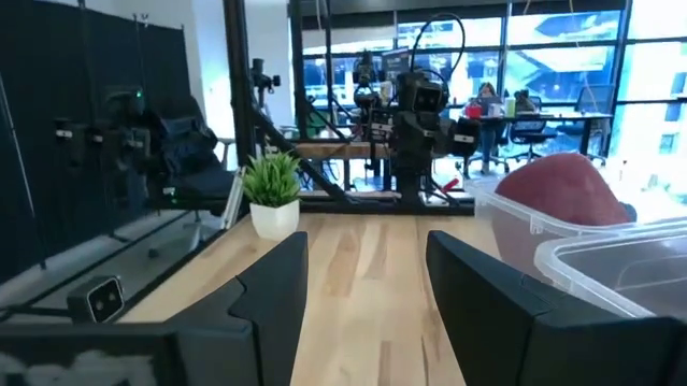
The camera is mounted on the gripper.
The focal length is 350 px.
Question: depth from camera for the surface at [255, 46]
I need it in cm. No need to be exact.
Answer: 335 cm

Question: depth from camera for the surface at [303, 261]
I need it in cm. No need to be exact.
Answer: 9 cm

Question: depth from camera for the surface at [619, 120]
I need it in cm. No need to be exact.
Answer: 397 cm

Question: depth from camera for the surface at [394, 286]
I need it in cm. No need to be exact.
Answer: 49 cm

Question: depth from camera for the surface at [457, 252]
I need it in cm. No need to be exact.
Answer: 9 cm

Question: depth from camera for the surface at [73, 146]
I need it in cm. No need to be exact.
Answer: 78 cm

